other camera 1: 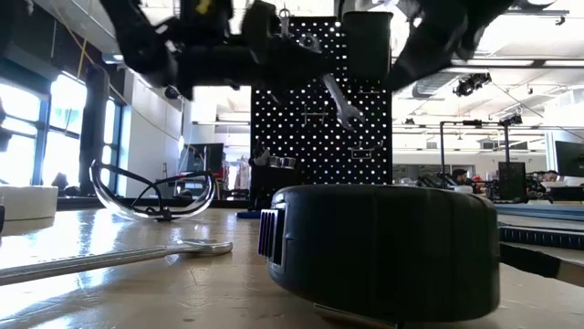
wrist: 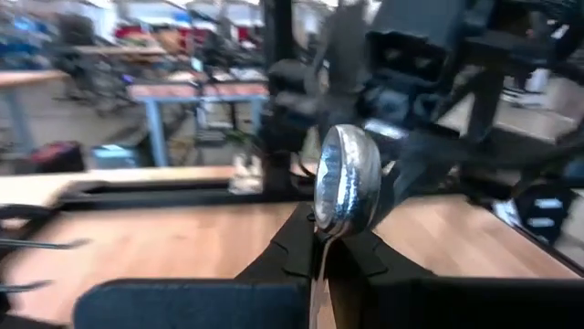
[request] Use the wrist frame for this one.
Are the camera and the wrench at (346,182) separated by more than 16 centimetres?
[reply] no
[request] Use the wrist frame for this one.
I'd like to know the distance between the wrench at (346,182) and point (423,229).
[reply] 44.0 centimetres
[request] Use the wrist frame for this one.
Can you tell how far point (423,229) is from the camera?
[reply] 45.8 centimetres
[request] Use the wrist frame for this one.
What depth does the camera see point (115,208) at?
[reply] 50.4 centimetres
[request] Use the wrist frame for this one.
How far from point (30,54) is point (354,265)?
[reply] 545.4 centimetres
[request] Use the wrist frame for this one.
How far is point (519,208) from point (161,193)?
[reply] 68.8 centimetres
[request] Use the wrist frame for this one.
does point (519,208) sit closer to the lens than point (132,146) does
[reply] yes
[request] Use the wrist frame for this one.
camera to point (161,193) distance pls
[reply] 52.6 centimetres
